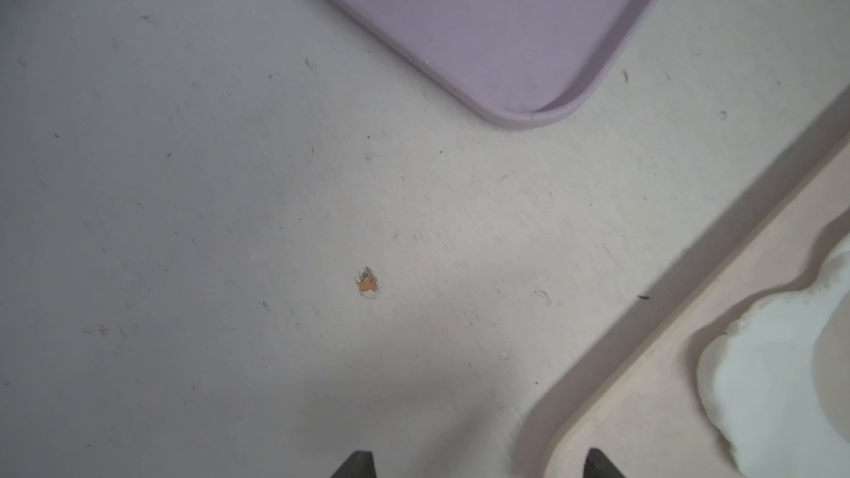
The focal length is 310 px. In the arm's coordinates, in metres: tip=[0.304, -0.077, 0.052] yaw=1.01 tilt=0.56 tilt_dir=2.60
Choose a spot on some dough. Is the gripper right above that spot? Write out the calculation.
Dough: pixel (770, 392)
Where the gripper would land: (445, 405)
Error right in the picture ~ 0.132 m
Error up in the picture ~ 0.005 m
Picture right, in the arm's axes = (cos(yaw), sin(yaw)) = (cos(1.01), sin(1.01)) = (0.532, 0.847)
Picture up, in the arm's axes = (-sin(yaw), cos(yaw)) = (-0.847, 0.532)
Move = error right * picture right + error up * picture up = 0.132 * (0.532, 0.847) + 0.005 * (-0.847, 0.532) = (0.066, 0.114) m
Goal = tip + move = (0.304, -0.077) + (0.066, 0.114) = (0.370, 0.037) m
Length of the move = sqrt(0.066**2 + 0.114**2) = 0.132 m
Lined up (within 0.02 m)? 0.132 >= 0.02, so no
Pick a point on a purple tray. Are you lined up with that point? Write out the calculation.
Purple tray: pixel (495, 38)
Where the gripper would land: (445, 405)
Error right in the picture ~ 0.023 m
Error up in the picture ~ 0.147 m
Picture right, in the arm's axes = (cos(yaw), sin(yaw)) = (cos(1.01), sin(1.01)) = (0.532, 0.847)
Picture up, in the arm's axes = (-sin(yaw), cos(yaw)) = (-0.847, 0.532)
Move = error right * picture right + error up * picture up = 0.023 * (0.532, 0.847) + 0.147 * (-0.847, 0.532) = (-0.112, 0.098) m
Goal = tip + move = (0.304, -0.077) + (-0.112, 0.098) = (0.192, 0.021) m
Length of the move = sqrt((-0.112)**2 + 0.098**2) = 0.149 m
Lined up (within 0.02 m)? 0.149 >= 0.02, so no
